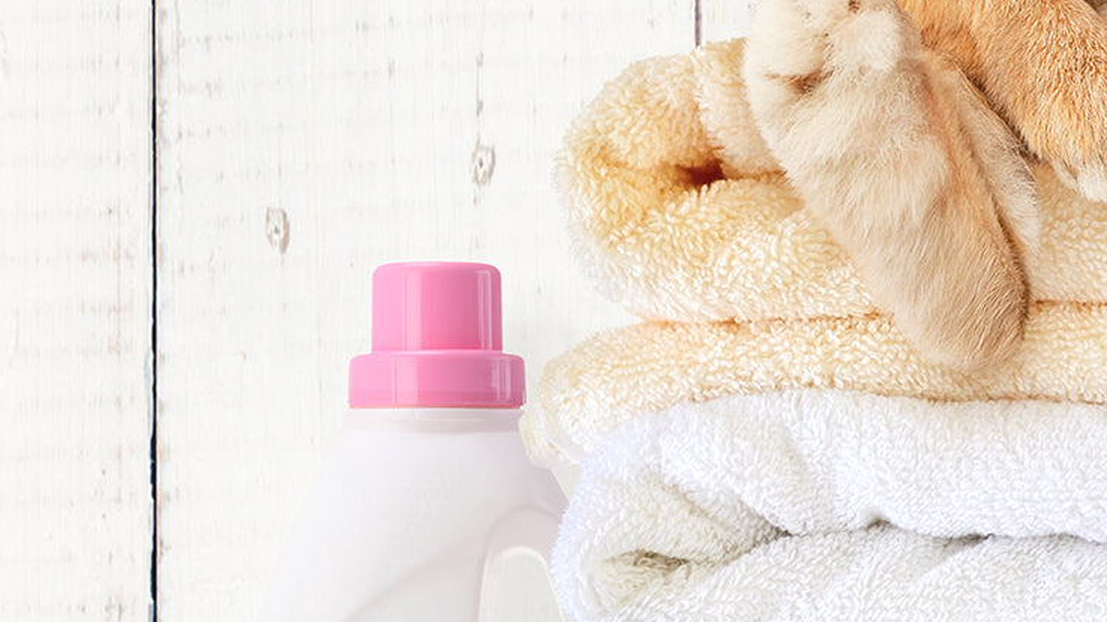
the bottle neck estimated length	2 in.
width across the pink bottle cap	2 in.
